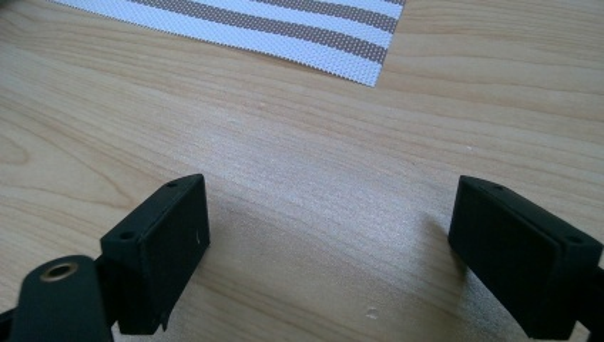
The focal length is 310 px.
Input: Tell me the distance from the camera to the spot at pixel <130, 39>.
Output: Estimated at 5.9 inches.
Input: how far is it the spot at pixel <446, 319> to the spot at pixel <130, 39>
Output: Somewhere around 7.0 inches.
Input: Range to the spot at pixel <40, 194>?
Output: 4.4 inches.
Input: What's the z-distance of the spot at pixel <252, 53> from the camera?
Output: Roughly 5.7 inches from the viewpoint.
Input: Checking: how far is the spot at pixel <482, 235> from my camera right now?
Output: Estimated at 3.0 inches.
